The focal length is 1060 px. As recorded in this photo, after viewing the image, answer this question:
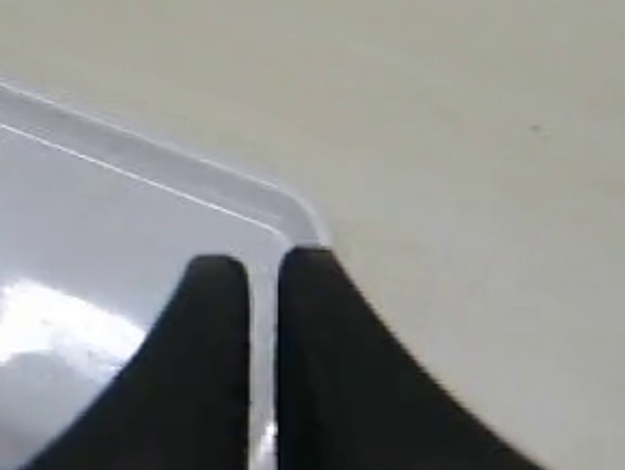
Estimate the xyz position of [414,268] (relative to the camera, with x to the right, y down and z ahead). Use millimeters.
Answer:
(43, 13, 460)

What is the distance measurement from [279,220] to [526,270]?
0.347 feet

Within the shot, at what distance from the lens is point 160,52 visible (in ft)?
1.550

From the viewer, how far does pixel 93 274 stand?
0.447 m

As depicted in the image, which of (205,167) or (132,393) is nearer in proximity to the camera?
(132,393)

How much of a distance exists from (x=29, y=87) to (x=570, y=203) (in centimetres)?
24.1

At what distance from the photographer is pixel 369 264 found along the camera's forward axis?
459mm

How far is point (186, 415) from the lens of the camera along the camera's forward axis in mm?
82

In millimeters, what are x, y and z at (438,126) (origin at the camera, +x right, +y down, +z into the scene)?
(56, -48, 475)

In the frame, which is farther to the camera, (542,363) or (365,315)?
(542,363)

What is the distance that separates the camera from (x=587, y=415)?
452 mm

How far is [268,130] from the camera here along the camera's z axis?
46.8 cm

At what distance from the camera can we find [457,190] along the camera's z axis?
46.9 cm

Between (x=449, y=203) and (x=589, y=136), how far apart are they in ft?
0.232

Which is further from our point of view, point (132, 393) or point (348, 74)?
point (348, 74)

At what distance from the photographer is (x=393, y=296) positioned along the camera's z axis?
456 mm

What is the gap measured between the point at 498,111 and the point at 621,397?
0.418 feet

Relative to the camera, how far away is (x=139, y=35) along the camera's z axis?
0.473 m

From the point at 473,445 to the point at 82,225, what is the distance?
15.27 inches

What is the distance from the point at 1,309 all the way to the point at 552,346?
0.227 m

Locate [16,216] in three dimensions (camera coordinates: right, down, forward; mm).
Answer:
(-126, -7, 450)
